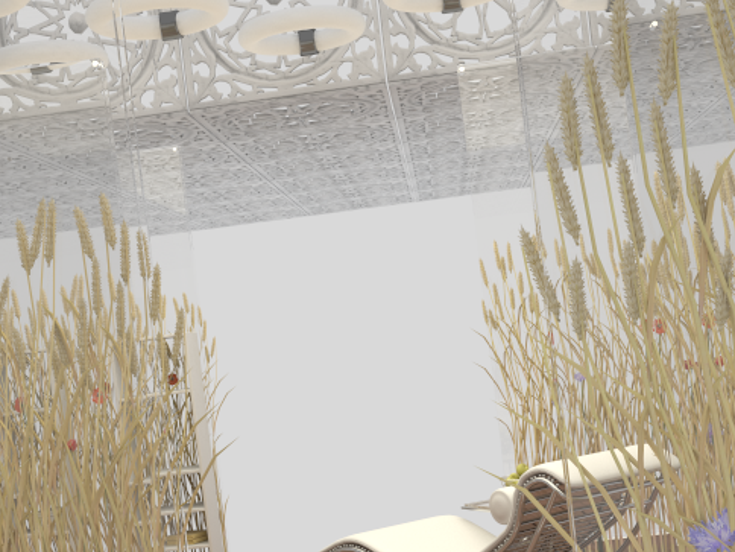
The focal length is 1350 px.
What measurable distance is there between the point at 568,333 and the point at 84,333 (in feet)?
5.24

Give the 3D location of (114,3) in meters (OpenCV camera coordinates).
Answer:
(-0.59, -0.63, 3.19)

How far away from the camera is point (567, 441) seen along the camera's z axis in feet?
5.84

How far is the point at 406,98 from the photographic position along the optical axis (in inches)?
341

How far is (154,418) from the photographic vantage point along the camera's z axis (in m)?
3.07

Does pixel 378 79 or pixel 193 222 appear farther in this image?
pixel 193 222

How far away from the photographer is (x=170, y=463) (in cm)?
314

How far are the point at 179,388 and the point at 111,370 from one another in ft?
16.7

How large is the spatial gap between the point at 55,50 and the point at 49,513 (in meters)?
1.07

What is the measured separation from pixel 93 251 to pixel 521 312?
3.93m

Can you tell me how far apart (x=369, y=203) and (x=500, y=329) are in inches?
328

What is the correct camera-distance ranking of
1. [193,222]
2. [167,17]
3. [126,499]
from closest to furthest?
[126,499]
[167,17]
[193,222]

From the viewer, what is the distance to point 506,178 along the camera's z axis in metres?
6.80

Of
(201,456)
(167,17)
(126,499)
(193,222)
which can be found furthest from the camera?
(193,222)

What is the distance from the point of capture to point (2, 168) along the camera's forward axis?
312cm

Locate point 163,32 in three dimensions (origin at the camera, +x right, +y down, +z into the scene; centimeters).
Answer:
(-106, -126, 707)

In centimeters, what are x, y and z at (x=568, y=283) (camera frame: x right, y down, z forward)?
(26, 1, 179)

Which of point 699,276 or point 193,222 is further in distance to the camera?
point 193,222

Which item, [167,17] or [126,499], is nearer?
[126,499]

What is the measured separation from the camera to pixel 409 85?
825 centimetres

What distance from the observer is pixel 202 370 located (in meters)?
8.11

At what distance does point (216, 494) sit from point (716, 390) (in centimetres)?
653

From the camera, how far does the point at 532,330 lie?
676 centimetres
